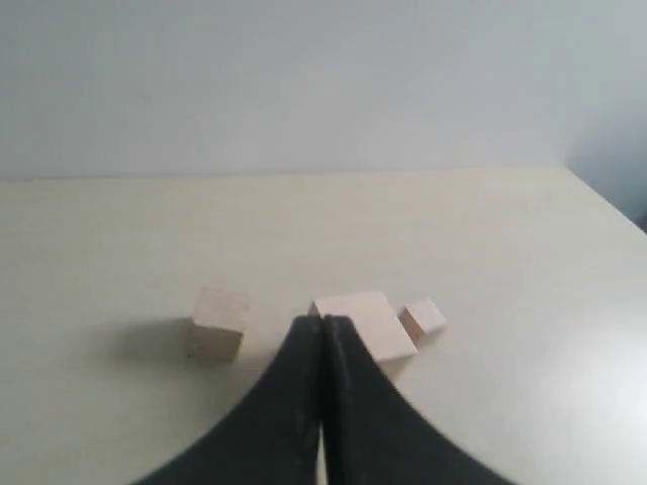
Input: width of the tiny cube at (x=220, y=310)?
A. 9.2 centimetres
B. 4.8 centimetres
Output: B
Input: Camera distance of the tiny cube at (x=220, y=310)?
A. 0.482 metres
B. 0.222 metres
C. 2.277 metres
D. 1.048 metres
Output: A
